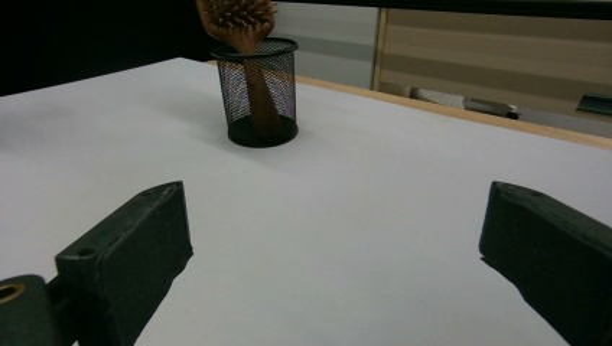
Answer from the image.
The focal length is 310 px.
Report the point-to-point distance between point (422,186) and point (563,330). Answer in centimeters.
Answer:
Close to 21.4 cm.
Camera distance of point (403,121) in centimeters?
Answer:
Roughly 40.2 cm.
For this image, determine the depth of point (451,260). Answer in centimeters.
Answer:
20.9 cm.
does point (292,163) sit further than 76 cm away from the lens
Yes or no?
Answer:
No.
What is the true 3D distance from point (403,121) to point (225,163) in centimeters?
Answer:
approx 23.0 cm
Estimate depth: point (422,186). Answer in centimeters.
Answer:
I'd estimate 28.1 cm.
